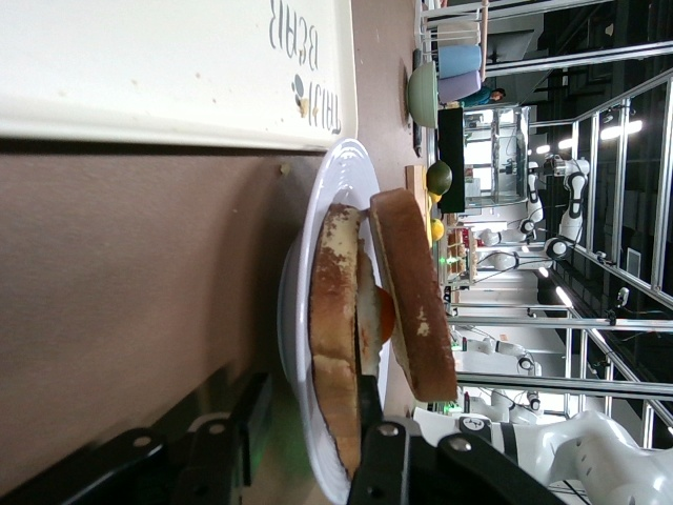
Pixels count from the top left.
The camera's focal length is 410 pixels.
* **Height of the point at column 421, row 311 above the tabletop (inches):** 3.2
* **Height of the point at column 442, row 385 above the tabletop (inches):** 3.5
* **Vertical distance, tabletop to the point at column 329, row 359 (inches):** 1.6
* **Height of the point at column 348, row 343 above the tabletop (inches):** 1.9
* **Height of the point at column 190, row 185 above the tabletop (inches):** 0.0
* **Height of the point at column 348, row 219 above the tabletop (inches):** 1.7
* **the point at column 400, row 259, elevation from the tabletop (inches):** 2.8
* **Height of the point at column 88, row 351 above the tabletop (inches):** 0.0
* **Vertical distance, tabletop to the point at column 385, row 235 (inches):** 2.5
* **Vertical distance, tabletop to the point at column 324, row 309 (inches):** 1.5
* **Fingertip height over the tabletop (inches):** 1.5
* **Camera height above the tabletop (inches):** 3.8
